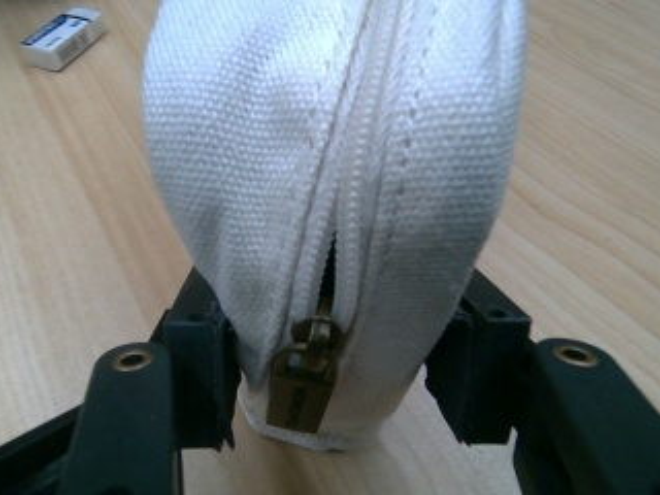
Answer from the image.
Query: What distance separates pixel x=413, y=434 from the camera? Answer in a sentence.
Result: Relative to the camera, pixel x=413, y=434 sits at a depth of 12.4 cm.
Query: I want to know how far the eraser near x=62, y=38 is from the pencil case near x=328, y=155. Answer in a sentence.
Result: Measured in 3D, the distance from the eraser near x=62, y=38 to the pencil case near x=328, y=155 is 21.6 cm.
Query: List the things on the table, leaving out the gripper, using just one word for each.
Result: Pouch, eraser
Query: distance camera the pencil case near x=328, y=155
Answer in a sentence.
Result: The estimated depth of the pencil case near x=328, y=155 from the camera is 5.3 cm.
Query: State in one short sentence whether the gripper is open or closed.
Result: The gripper is partly open, with its jaws on either side of a white fabric item.
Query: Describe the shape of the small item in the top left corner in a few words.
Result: A small rectangular block
